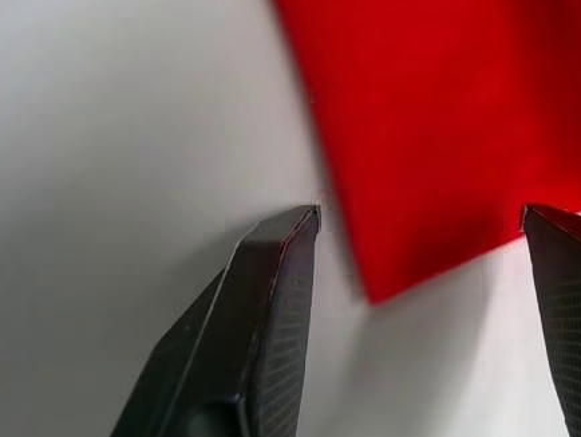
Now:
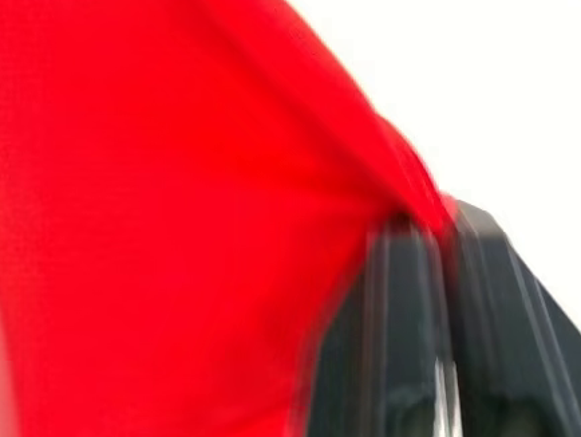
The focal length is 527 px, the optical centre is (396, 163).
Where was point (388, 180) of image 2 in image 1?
moved
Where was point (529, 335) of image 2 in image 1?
on the gripper
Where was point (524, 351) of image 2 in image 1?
on the gripper
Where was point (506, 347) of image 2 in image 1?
on the gripper
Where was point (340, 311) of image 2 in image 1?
on the gripper
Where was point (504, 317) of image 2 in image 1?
on the gripper
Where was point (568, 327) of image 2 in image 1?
on the gripper
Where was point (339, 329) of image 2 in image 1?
on the gripper
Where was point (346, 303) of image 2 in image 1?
on the gripper
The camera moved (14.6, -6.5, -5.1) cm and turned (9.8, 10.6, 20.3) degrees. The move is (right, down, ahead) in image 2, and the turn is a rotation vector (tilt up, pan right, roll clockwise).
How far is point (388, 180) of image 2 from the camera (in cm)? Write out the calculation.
Match in image 1: it moved, so can't triangulate
Depth ≈ 8.1 cm
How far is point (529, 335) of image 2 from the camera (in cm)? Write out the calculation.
Match in image 1: it moves with the camera, so can't triangulate
Depth ≈ 6.7 cm
